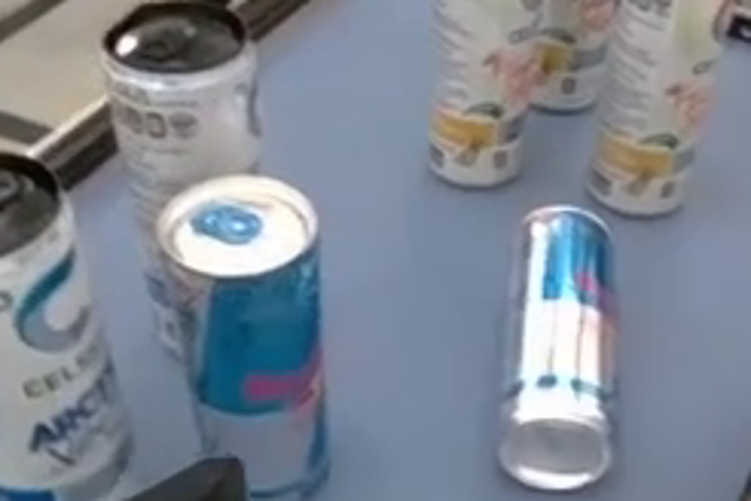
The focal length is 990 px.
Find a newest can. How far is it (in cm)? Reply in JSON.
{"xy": [236, 227], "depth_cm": 32.6}
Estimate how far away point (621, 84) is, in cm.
50.9
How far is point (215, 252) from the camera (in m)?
0.318
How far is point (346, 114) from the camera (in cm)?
61.0
